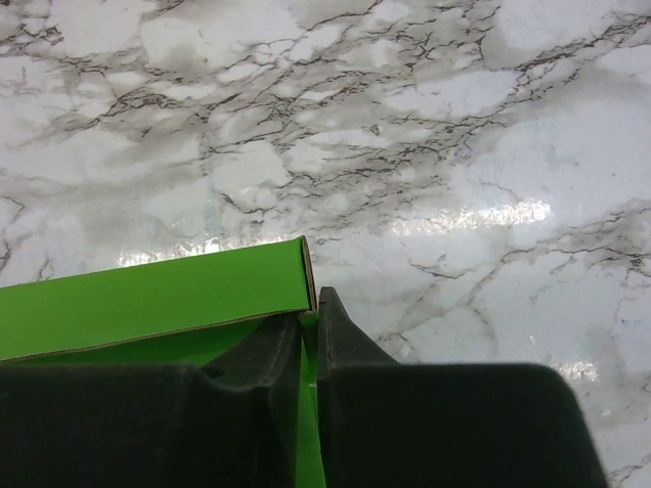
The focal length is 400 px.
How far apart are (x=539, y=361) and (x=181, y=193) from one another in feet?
0.71

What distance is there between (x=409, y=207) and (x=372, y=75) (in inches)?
3.12

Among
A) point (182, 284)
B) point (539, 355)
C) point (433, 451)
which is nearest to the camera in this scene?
point (433, 451)

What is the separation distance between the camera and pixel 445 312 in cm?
21.6

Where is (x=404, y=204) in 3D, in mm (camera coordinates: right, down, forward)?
(44, -22, 222)

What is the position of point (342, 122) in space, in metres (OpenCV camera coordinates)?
(0.010, -0.069, 0.228)

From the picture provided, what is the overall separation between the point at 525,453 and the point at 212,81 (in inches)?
9.66

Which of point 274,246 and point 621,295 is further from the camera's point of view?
point 621,295

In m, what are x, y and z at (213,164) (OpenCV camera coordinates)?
(-0.064, -0.045, 0.229)

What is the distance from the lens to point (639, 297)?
0.21 meters

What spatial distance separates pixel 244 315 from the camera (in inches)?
4.05

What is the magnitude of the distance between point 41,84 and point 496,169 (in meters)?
0.27

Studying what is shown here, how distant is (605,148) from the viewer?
219mm

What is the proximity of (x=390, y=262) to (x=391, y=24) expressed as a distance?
13.8cm

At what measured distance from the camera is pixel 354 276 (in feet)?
0.72

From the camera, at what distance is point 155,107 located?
234mm

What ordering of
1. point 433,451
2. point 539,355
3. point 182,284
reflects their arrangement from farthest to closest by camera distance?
point 539,355, point 182,284, point 433,451

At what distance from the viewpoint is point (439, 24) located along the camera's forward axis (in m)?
0.23

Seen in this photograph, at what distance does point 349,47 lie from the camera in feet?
0.76

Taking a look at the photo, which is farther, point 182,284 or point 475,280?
point 475,280

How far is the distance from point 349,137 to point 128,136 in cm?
12.8

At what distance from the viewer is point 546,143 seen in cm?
22.1

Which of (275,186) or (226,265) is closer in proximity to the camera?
(226,265)
